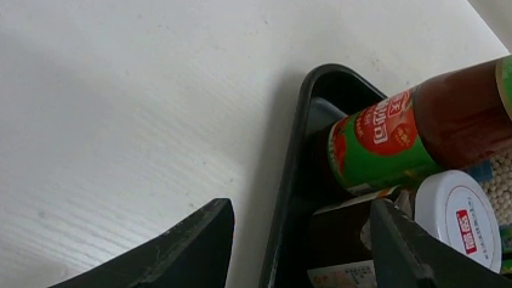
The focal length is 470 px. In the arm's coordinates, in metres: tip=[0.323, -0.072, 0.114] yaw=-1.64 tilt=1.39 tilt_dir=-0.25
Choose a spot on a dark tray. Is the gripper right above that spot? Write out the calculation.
Dark tray: pixel (333, 92)
Where the gripper would land: (151, 262)
Offset right in the image ≈ 0.103 m
Offset up in the image ≈ 0.128 m
Image right, in the arm's axes = (cos(yaw), sin(yaw)) = (cos(-1.64), sin(-1.64)) = (-0.069, -0.998)
Image up, in the arm's axes = (-sin(yaw), cos(yaw)) = (0.998, -0.069)
Move = offset right × image right + offset up × image up = 0.103 × (-0.069, -0.998) + 0.128 × (0.998, -0.069) = (0.121, -0.112) m
Goal = tip + move = (0.323, -0.072) + (0.121, -0.112) = (0.444, -0.184) m
Length of the move = √(0.121² + (-0.112)²) = 0.165 m
Lined up (within 0.02 m)? 0.165 ≥ 0.02, so no
